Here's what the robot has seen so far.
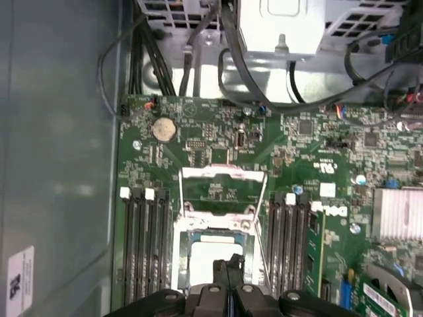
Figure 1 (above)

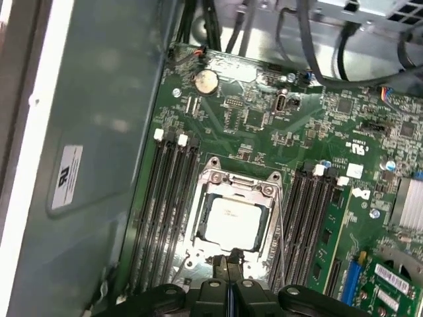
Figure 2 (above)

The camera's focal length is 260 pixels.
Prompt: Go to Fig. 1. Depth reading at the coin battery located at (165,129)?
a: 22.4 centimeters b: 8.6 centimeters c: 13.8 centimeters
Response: a

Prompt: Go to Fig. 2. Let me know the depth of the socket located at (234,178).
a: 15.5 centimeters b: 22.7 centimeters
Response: b

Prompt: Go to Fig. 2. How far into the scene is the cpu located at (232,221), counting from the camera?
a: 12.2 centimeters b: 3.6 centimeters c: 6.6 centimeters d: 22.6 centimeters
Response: d

